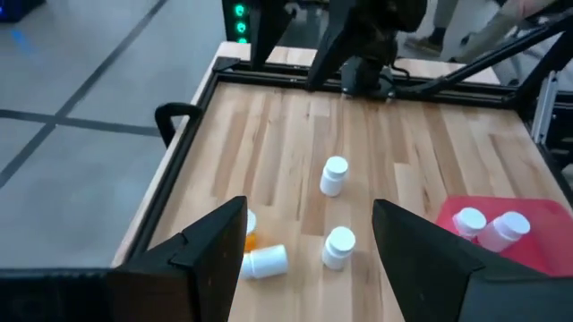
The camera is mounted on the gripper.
Query: Alignment to the white bottle @ (504, 231), two components please: lateral and vertical. Use mm. A rough figure will do. Number only. Use signs: + is right and up.
Result: (308, -183)
Query: What distance is the white bottle @ (504, 231) from the camera at? Use mm. A rough figure will do. Number only.
Result: 424
Query: Should you shift left or right to be lined up with the round white cap @ (337, 164)?
Result: right
Query: If the end effector travels 870 millimeters straight along where it's pointed, does it stop short of the round white cap @ (337, 164)?
Result: no
